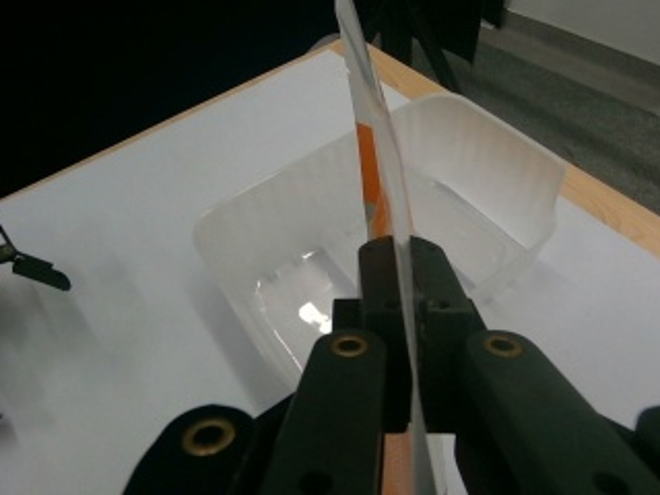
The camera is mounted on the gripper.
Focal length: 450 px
Is point (166, 147) further back in the scene than point (58, 320)? Answer: yes
